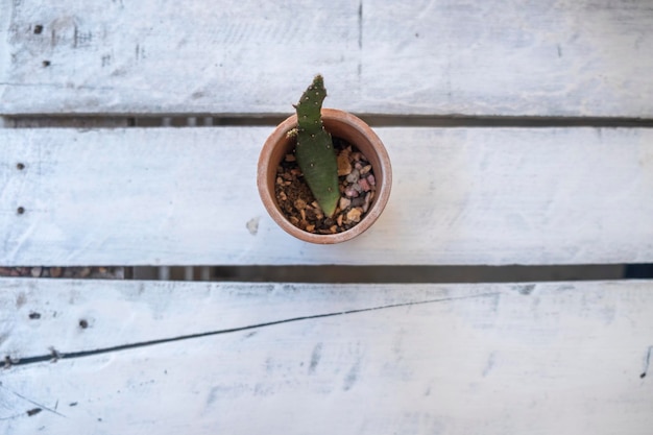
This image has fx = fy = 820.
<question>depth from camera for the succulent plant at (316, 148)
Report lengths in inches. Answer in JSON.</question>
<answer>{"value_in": 20.1}</answer>
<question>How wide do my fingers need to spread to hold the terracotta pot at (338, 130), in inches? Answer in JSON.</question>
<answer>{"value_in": 3.3}</answer>
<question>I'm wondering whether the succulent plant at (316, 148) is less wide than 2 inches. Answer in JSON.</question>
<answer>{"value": true}</answer>
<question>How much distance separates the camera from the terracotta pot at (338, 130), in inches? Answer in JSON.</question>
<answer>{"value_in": 21.2}</answer>
